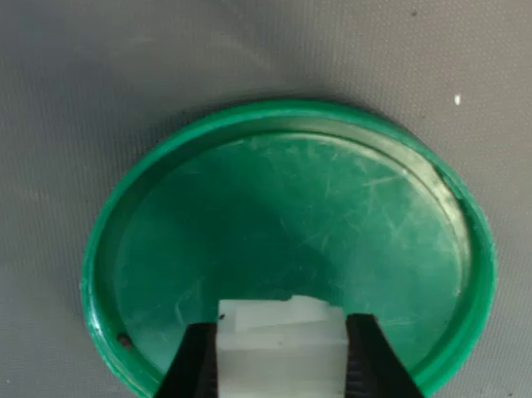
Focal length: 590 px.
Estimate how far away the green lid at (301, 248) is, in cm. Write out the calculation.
Actual size ≈ 8.5 cm
Endpoints: (84, 253), (493, 245)
Apparent size = sqrt((493 - 84)^2 + (253 - 245)^2) = 409 px
Depth = focal length * actual size / apparent size = 590 * 8.5 / 409 = 12.3 cm
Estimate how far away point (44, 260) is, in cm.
13.0
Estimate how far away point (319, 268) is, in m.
0.130
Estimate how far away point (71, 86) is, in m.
0.112
